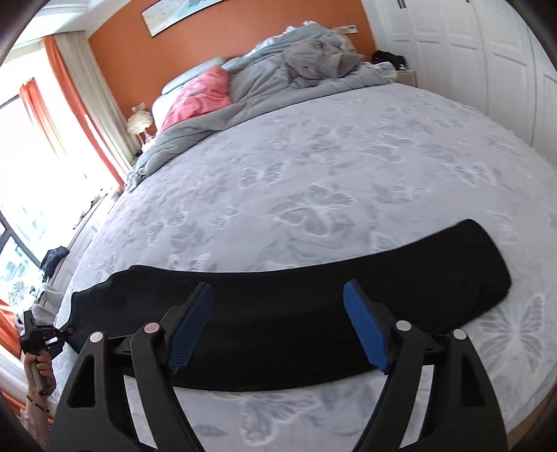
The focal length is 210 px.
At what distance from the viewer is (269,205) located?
415 millimetres

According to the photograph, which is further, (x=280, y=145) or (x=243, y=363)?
(x=280, y=145)

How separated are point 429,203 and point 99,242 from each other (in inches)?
40.17

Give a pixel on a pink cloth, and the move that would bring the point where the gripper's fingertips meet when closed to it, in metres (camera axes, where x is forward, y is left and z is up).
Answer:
(198, 97), offset (0.927, 0.473, 0.805)

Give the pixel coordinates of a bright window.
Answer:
(28, 156)

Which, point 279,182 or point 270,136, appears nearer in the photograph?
point 279,182

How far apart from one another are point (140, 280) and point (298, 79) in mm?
1259

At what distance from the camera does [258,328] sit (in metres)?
0.236

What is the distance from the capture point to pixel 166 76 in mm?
1502

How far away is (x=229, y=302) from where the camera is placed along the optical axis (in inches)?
10.79

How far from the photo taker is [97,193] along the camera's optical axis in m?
1.471

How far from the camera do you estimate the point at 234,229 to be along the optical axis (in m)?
0.399

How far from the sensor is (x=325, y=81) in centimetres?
96.8

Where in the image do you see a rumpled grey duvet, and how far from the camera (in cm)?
(278,80), 111.3 cm

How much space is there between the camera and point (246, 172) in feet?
1.816

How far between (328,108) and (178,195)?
2.190 ft

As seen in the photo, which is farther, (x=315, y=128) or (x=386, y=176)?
(x=315, y=128)

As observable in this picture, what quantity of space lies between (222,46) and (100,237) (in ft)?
5.929

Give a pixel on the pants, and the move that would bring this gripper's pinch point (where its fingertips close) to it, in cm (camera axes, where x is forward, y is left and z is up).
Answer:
(313, 278), offset (13.3, -4.5, -2.9)

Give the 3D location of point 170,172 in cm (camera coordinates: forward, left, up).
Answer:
(84.6, 47.3, 23.8)

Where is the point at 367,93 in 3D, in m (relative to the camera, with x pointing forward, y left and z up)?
(0.820, -0.435, 0.641)
